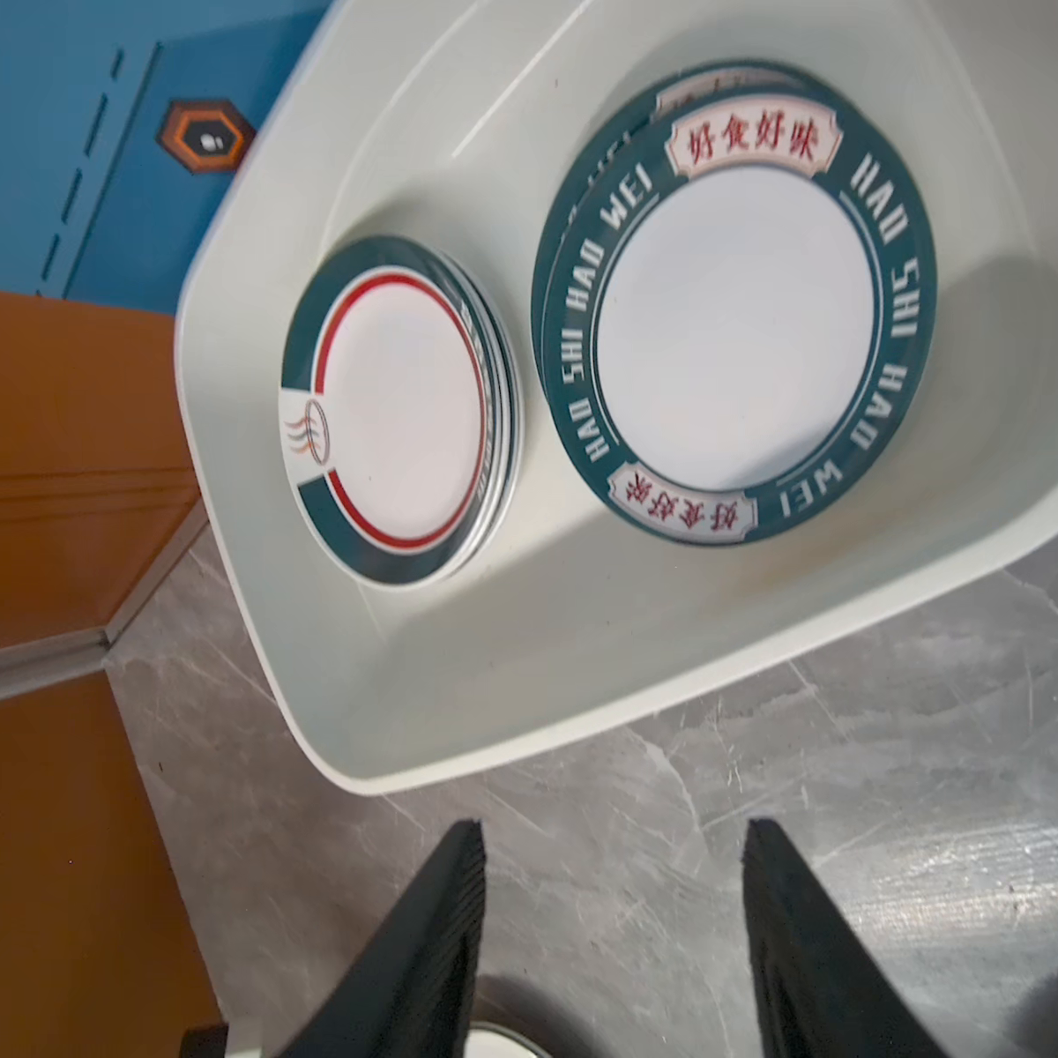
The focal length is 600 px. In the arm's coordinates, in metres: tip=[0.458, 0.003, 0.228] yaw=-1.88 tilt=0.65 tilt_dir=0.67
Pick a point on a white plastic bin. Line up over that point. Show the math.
White plastic bin: pixel (441, 108)
Spot straight below the gripper: (801, 634)
Error right in the picture ~ -0.218 m
Error up in the picture ~ 0.231 m
Picture right, in the arm's axes = (cos(yaw), sin(yaw)) = (cos(-1.88), sin(-1.88)) = (-0.304, -0.953)
Picture up, in the arm's axes = (-sin(yaw), cos(yaw)) = (0.953, -0.304)
Move = error right * picture right + error up * picture up = -0.218 * (-0.304, -0.953) + 0.231 * (0.953, -0.304) = (0.286, 0.138) m
Goal = tip + move = (0.458, 0.003) + (0.286, 0.138) = (0.744, 0.141) m
Length of the move = sqrt(0.286**2 + 0.138**2) = 0.318 m
Lined up already (within 0.02 m)? 0.318 >= 0.02, so no
